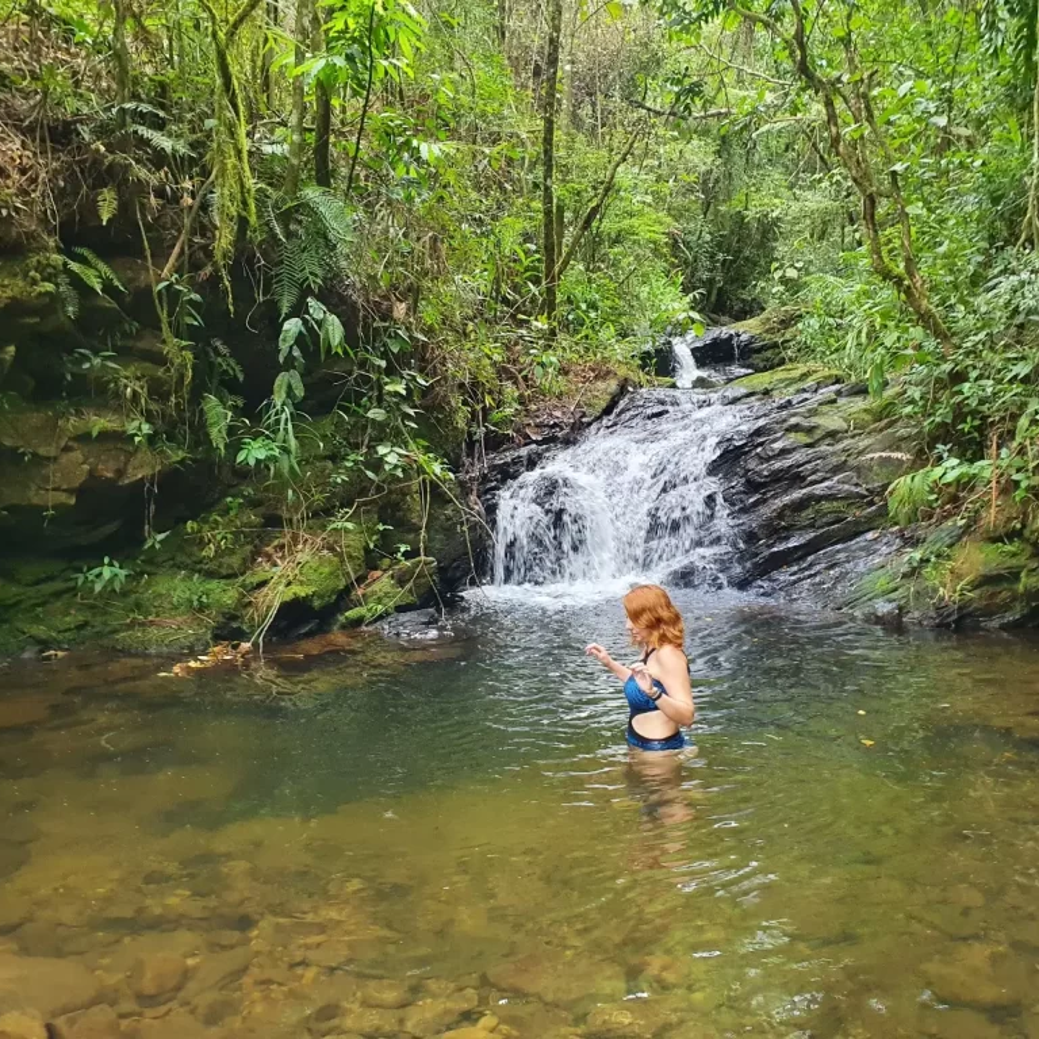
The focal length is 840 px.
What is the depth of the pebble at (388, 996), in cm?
269.5
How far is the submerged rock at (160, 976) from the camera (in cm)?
278.3
